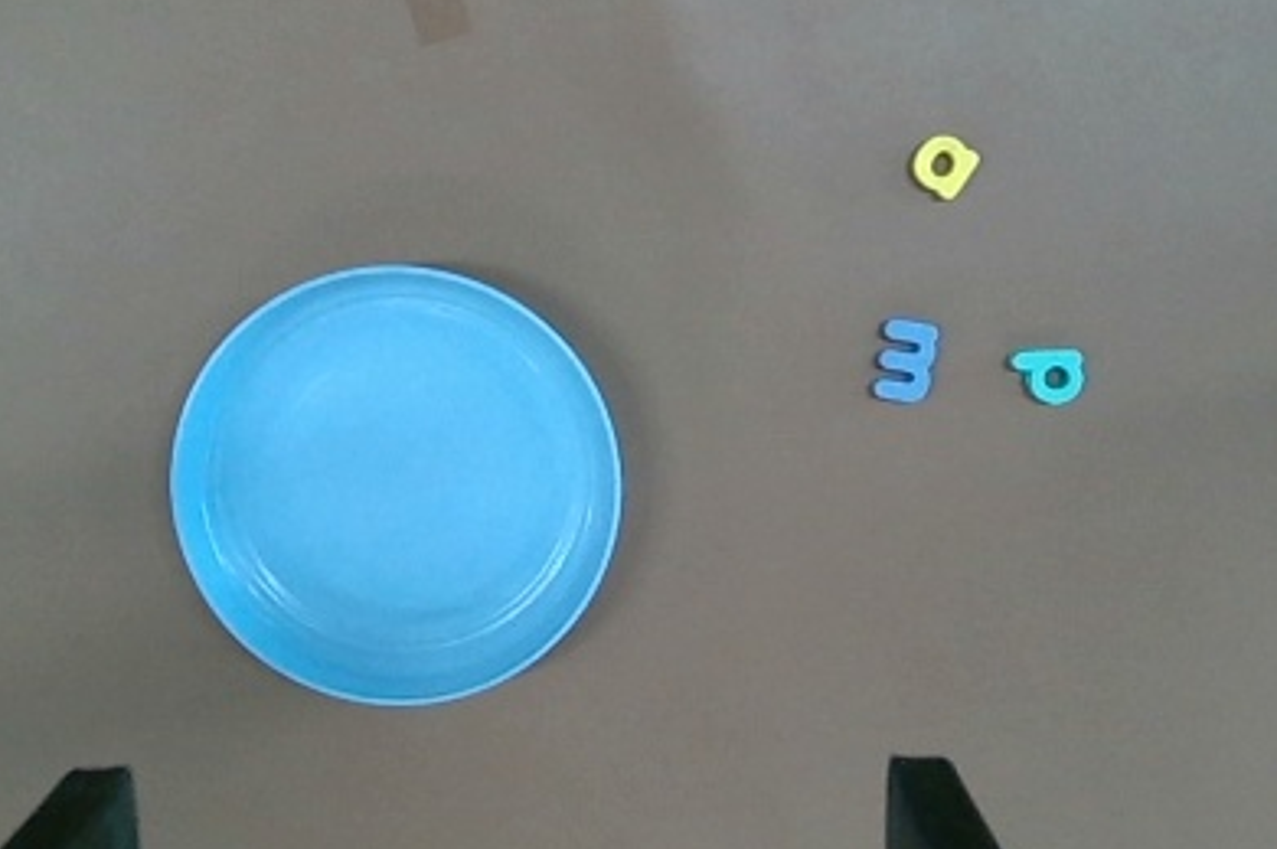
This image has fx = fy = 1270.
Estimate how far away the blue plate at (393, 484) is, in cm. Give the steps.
Real span: about 19.8 cm
Edges: (171, 484), (622, 484)
Span in pixels = 622 - 171 = 451 px
Depth = focal length * real span / span in pixels = 1270 * 19.8 / 451 = 55.8 cm
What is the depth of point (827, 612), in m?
0.59
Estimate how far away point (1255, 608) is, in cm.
59.1
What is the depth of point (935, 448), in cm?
58.1
